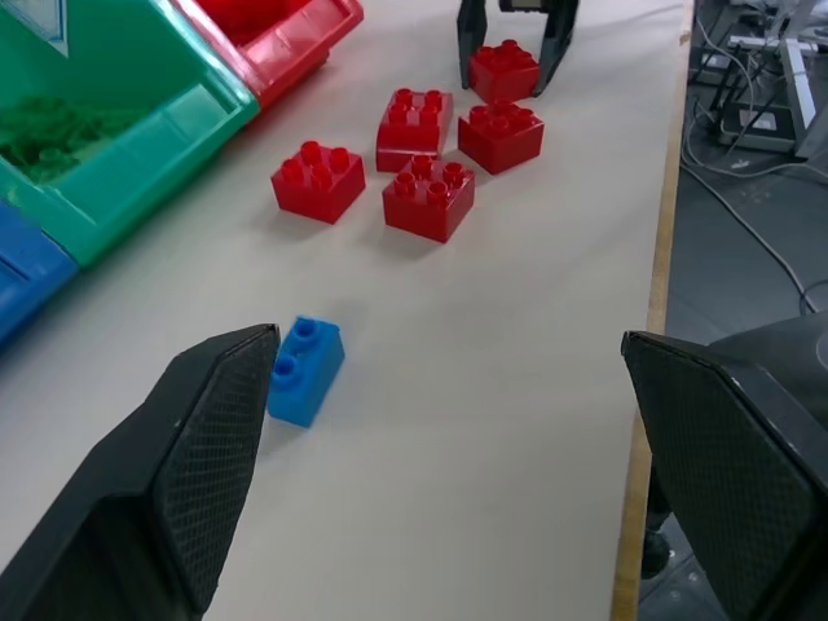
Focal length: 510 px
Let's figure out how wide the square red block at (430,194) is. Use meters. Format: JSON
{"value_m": 0.039}
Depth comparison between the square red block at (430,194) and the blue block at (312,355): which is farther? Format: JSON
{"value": "square red block"}
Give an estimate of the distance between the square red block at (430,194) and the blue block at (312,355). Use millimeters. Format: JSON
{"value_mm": 91}
